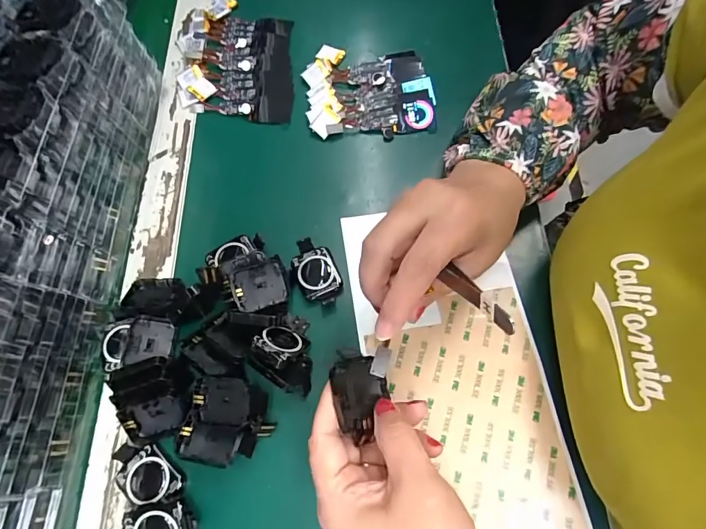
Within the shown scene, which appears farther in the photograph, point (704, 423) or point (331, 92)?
point (331, 92)

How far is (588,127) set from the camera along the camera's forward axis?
307 mm

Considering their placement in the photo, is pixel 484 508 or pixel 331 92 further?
pixel 331 92

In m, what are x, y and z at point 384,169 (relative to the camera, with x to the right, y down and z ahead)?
(0.028, -0.084, 0.360)

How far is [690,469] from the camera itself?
18.4 cm

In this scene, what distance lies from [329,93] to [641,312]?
0.989ft

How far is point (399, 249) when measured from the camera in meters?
0.225

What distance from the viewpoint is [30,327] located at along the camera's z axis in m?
0.261

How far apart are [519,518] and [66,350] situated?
1.065ft

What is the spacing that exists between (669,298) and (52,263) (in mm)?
374

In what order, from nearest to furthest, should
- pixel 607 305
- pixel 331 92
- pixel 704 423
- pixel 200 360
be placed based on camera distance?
pixel 704 423 → pixel 607 305 → pixel 200 360 → pixel 331 92

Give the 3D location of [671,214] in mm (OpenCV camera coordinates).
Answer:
(168, -26, 217)

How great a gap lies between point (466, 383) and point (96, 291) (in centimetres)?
28.8

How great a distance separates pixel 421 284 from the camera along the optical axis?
20.8cm

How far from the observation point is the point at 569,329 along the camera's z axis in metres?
0.256

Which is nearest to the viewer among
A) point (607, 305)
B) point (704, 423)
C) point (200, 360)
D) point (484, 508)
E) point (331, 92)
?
point (704, 423)

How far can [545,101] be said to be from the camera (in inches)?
11.59

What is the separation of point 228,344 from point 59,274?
0.126 m

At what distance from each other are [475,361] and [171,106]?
1.186ft

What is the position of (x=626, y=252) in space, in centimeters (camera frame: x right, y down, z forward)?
(15.6, -0.7, 23.3)

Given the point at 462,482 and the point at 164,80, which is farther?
the point at 164,80

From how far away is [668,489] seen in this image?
191mm

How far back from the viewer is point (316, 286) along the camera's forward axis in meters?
0.314
